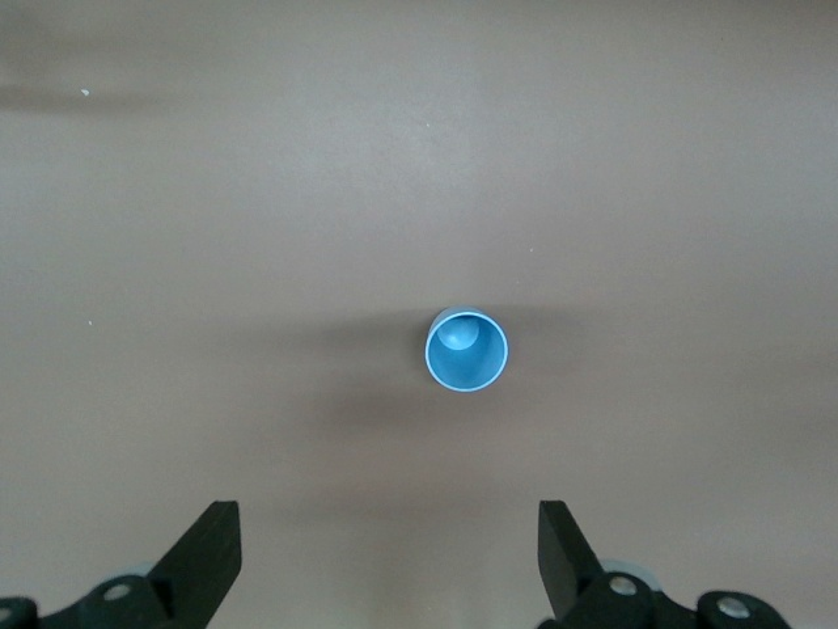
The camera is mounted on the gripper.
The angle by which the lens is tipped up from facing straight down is 11 degrees.
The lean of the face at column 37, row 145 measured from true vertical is 90 degrees.
